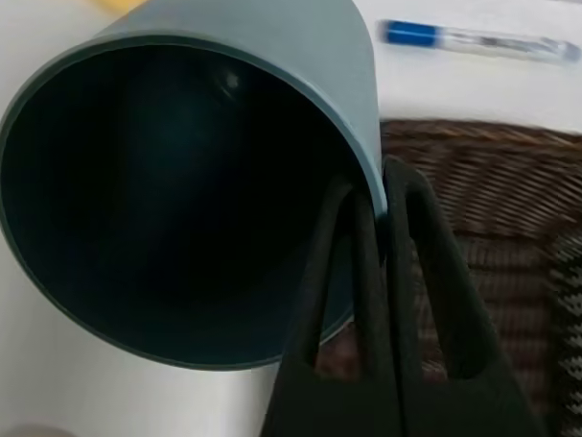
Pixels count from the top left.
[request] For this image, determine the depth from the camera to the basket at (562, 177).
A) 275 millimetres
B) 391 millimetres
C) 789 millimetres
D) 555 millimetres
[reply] B
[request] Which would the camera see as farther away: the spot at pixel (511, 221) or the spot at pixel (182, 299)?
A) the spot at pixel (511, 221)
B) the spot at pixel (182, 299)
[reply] A
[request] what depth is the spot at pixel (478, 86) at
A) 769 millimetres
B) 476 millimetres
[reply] B
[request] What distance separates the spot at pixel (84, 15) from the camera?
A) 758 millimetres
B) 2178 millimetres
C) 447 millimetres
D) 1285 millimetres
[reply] C
